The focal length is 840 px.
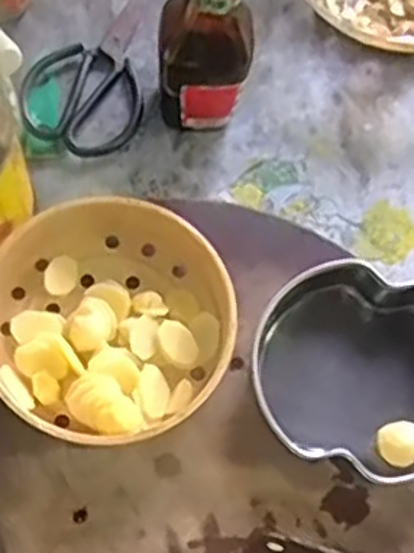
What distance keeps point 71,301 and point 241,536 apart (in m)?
0.187

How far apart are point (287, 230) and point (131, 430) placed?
0.618ft

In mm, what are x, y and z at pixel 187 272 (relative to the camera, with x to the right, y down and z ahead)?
(-14, -2, 572)

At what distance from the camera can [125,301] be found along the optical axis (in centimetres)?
55.2

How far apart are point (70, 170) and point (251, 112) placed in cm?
15.6

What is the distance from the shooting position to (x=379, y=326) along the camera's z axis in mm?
598

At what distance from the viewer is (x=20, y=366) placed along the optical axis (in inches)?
20.81

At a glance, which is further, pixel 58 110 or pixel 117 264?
pixel 58 110

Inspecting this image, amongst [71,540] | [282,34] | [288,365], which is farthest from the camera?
[282,34]

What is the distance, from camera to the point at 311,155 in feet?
2.249

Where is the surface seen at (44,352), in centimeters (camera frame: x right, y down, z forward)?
(-10.3, 4.8, 52.6)

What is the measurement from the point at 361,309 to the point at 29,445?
0.245 m

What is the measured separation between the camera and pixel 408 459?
524 millimetres

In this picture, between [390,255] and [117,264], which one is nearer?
[117,264]

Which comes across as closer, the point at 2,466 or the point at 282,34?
the point at 2,466

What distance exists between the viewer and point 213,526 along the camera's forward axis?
51.5 cm

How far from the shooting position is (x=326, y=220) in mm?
667

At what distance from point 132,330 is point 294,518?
0.156 m

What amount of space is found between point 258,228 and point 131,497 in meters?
0.209

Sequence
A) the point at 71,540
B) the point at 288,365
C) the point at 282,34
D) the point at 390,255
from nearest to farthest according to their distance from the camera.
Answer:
1. the point at 71,540
2. the point at 288,365
3. the point at 390,255
4. the point at 282,34

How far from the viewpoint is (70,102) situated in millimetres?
681

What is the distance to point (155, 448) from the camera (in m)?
0.530

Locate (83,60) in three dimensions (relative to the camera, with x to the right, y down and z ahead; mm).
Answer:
(-102, -178, 696)
